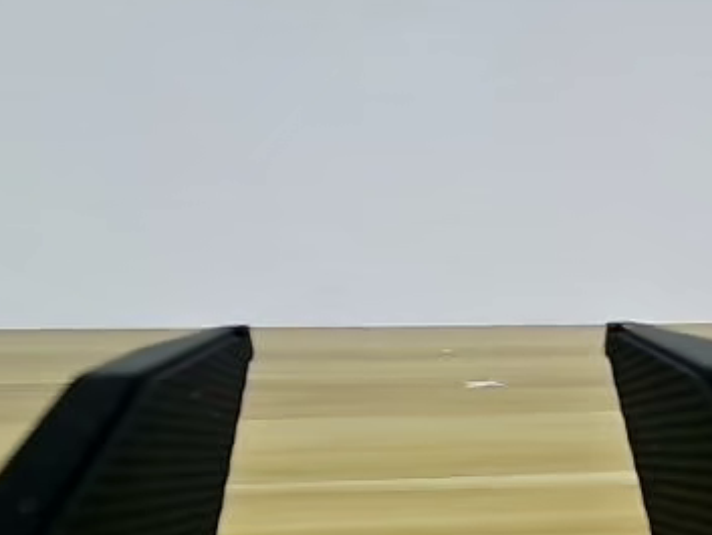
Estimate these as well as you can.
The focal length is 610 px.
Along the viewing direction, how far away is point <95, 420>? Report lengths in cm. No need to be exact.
Roughly 6 centimeters.

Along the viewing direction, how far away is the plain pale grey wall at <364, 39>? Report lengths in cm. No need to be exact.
Roughly 61 centimeters.

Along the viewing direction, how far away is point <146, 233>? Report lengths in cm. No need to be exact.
Roughly 63 centimeters.

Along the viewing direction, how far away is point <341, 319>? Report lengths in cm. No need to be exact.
Roughly 67 centimeters.

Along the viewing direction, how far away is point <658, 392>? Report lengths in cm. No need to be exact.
Roughly 8 centimeters.

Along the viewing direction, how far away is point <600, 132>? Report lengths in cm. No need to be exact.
Roughly 64 centimeters.

